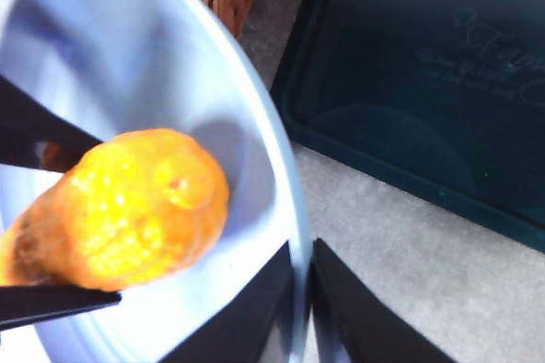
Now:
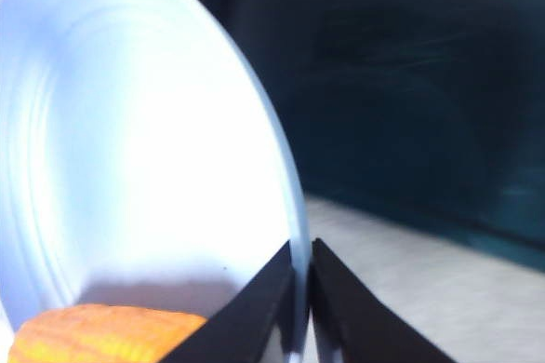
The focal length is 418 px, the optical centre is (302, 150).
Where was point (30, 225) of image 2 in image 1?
hidden
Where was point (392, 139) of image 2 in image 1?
[525, 151]
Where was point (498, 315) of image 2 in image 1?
out of view
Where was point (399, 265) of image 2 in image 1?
[508, 281]
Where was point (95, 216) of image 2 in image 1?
hidden
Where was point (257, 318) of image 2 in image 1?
on the gripper
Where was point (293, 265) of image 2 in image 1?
on the gripper
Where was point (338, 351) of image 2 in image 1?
on the gripper
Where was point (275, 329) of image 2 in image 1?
on the gripper
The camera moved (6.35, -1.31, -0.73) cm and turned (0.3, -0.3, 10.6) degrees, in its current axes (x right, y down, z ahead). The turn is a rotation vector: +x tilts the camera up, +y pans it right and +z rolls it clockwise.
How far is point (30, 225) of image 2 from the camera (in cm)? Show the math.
In image 1: hidden, so can't triangulate
Estimated depth ~ 20.9 cm
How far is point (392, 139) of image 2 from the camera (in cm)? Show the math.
In image 1: (525, 151)
Lens distortion: small
Corrected for the turn = (525, 151) rotated by (-0.3, 0.3, -10.6) degrees = (524, 112)
Parallax in x = 524 - 392 = 132 px
Pixels from centre = 524 - 302 = 222 px
Depth = (focal length * move right - pixels from centre * move ahead) / parallax = (418 * 6.35 - 222 * (-0.73)) / 132 = (2654.3 - (-162.06)) / 132 = 2816.36 / 132 = 21.3 cm
